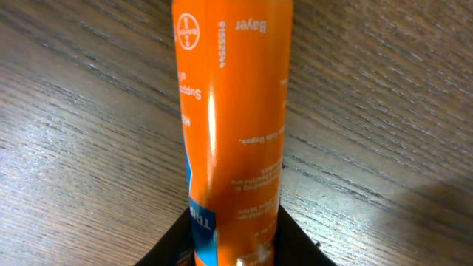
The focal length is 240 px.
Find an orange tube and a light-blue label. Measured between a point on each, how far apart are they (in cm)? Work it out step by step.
Orange tube: at (232, 32), depth ~ 5.2 cm
Light-blue label: at (202, 221), depth ~ 6.9 cm
Gap across the image ~ 4.8 cm
Depth gap = 6.9 - 5.2 = 1.7 cm
Straight-line distance = sqrt(gap across the image**2 + depth gap**2) = sqrt(4.8**2 + 1.7**2) = 5.1 cm
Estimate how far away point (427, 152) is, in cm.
8.6
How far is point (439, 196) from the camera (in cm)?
9.3
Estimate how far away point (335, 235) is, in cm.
10.1
